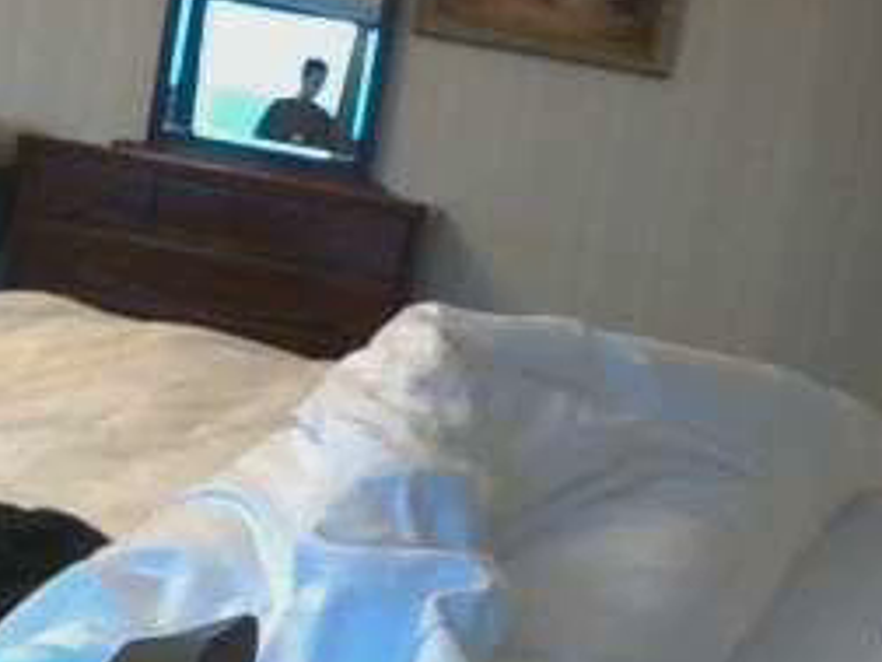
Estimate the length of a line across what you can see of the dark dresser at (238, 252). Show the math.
Real size ≈ 112.1 cm
Endpoints: (14, 215), (407, 280)
Size in the image = √((407 - 14)² + (280 - 215)²) = 398 px
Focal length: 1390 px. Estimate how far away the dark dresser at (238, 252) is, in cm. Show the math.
Distance from the camera = focal length · real size / size in the image = 1390 · 112.1 / 398 = 391.5 cm
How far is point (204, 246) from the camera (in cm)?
386.8
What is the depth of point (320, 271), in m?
3.86
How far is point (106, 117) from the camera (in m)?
4.32
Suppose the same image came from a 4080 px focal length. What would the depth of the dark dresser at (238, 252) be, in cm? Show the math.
Distance from the camera = focal length · real size / size in the image = 4080 · 112.1 / 398 = 1149.2 cm
